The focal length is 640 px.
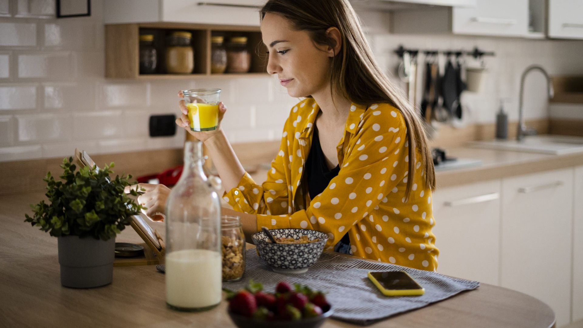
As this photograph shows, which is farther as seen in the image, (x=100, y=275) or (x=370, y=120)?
(x=370, y=120)

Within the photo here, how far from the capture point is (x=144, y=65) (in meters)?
2.38

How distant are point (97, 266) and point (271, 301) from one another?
0.46 meters

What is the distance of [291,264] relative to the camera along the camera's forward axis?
1258 millimetres

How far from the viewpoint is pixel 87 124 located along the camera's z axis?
2.41 metres

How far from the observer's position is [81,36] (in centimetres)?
235

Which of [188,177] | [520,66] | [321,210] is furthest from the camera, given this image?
[520,66]

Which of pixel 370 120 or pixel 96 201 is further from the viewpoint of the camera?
pixel 370 120

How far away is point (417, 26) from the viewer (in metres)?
3.08

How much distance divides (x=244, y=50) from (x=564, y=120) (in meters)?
2.54

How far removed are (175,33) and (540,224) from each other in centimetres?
197

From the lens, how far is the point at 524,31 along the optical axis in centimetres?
332

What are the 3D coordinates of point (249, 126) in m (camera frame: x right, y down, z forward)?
(-0.19, -0.17, 2.88)

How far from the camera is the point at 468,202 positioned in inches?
109

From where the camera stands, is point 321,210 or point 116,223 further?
point 321,210

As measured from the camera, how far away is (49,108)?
7.60 ft

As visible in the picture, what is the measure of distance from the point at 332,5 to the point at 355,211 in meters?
0.53

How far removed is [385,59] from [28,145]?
5.97 feet

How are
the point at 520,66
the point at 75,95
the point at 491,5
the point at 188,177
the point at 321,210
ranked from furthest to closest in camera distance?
the point at 520,66
the point at 491,5
the point at 75,95
the point at 321,210
the point at 188,177

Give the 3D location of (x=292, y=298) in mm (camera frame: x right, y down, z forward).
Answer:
(1, 184, 869)

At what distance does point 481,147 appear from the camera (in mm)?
3570

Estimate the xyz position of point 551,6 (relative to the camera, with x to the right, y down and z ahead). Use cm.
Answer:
(141, -86, 346)

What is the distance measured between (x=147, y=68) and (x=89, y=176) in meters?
1.26
